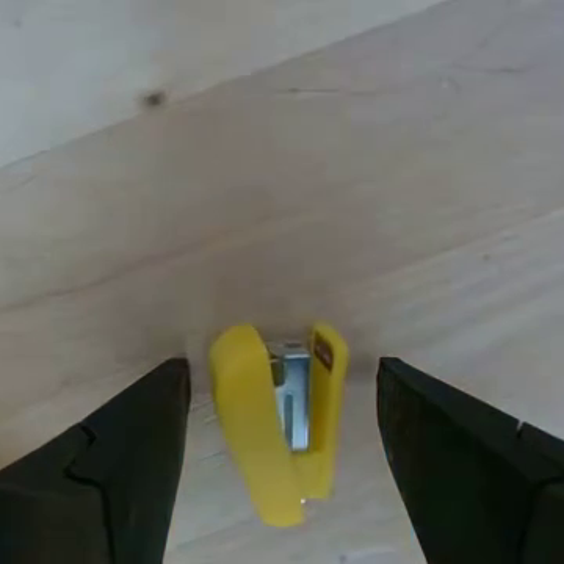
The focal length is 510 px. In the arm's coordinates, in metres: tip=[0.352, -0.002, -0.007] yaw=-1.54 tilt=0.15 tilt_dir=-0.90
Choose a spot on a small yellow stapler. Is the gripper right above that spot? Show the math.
Small yellow stapler: at (276, 423)
Going straight down, the gripper lands at: (276, 375)
Offset right in the picture ≈ -0.003 m
Offset up in the picture ≈ -0.004 m
Picture right, in the arm's axes = (cos(yaw), sin(yaw)) = (cos(-1.54), sin(-1.54)) = (0.031, -1.000)
Picture up, in the arm's axes = (-sin(yaw), cos(yaw)) = (1.000, 0.031)
Move = offset right × picture right + offset up × picture up = -0.003 × (0.031, -1.000) + (-0.004) × (1.000, 0.031) = (-0.004, 0.003) m
New position = tip + move = (0.352, -0.002) + (-0.004, 0.003) = (0.348, 0.001) m
Distance to move = √((-0.004)² + 0.003²) = 0.005 m
Lined up (within 0.02 m)? 0.005 < 0.02, so yes
